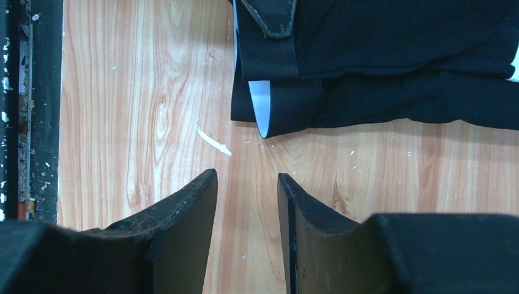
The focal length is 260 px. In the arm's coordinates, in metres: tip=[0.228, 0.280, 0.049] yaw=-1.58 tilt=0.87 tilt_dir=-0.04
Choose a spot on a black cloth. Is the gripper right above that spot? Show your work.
Black cloth: at (422, 68)
Where the gripper would land: (247, 170)
Error right in the picture ≈ 0.107 m
Error up in the picture ≈ 0.063 m
Picture right, in the arm's axes = (cos(yaw), sin(yaw)) = (cos(-1.58), sin(-1.58)) = (-0.009, -1.000)
Picture up, in the arm's axes = (-sin(yaw), cos(yaw)) = (1.000, -0.009)
Move = error right * picture right + error up * picture up = 0.107 * (-0.009, -1.000) + 0.063 * (1.000, -0.009) = (0.062, -0.108) m
Goal = tip + move = (0.228, 0.280) + (0.062, -0.108) = (0.290, 0.172) m
Distance to move = sqrt(0.062^2 + (-0.108)^2) = 0.125 m
Lined up (within 0.02 m)? 0.125 >= 0.02, so no
